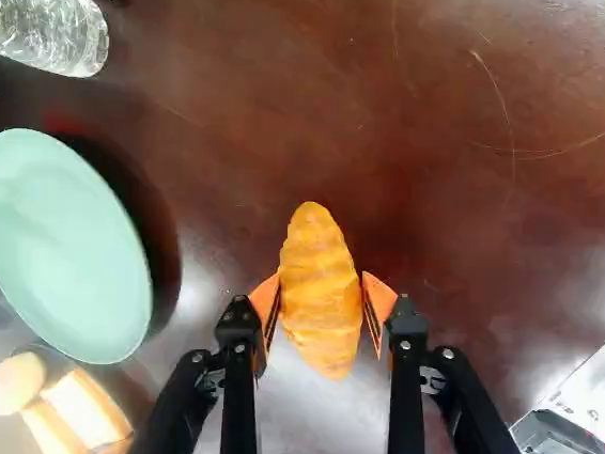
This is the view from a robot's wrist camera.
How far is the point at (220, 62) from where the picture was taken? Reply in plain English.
Roughly 19.2 cm from the viewpoint.
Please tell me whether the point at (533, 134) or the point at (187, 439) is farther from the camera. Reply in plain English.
The more distant is the point at (533, 134).
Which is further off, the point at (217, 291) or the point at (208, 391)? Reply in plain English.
The point at (217, 291) is the farther one.
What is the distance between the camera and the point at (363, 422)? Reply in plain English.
22.1 cm, roughly.
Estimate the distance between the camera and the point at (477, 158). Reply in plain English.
The camera is 15.2 cm from the point at (477, 158).
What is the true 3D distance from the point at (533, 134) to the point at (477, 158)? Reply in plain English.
Straight line: 3.2 cm.
